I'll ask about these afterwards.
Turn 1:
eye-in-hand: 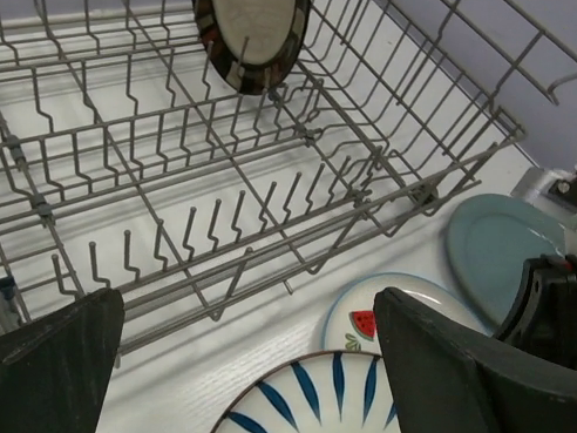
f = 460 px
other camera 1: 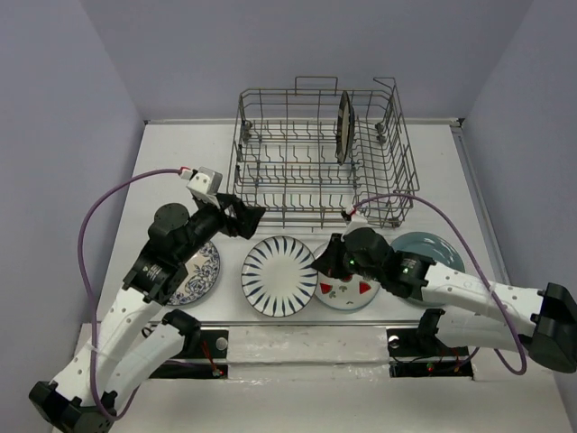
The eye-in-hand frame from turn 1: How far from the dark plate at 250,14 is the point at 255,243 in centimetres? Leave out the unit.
25.4
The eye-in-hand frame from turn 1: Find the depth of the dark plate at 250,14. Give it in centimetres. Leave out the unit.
51.7
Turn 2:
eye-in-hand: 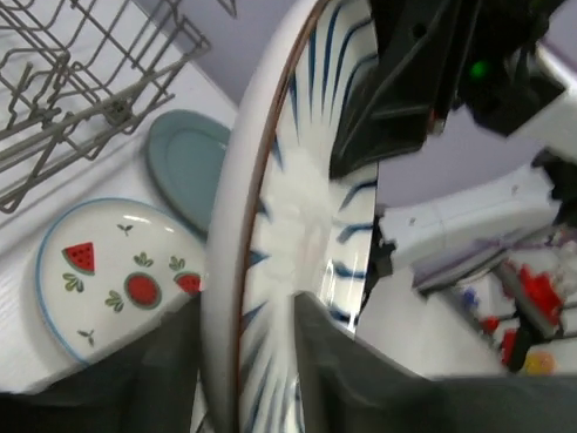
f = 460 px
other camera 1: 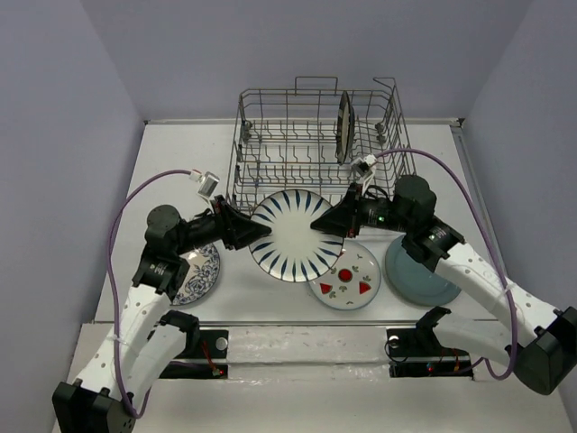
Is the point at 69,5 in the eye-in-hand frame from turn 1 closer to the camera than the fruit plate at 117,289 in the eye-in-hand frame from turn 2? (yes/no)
No.
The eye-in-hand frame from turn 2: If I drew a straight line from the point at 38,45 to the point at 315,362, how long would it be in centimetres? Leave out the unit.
53.6
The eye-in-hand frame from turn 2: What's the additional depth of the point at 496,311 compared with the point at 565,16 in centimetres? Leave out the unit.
50.3
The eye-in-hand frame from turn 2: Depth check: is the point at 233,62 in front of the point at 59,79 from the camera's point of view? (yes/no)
No.
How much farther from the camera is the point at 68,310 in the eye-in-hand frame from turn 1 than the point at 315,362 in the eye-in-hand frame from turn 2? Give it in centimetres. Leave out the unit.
2.9
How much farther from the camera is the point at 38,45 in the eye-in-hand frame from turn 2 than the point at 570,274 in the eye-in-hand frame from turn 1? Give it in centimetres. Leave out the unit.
22.3
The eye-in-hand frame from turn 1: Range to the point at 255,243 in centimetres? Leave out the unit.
48.5
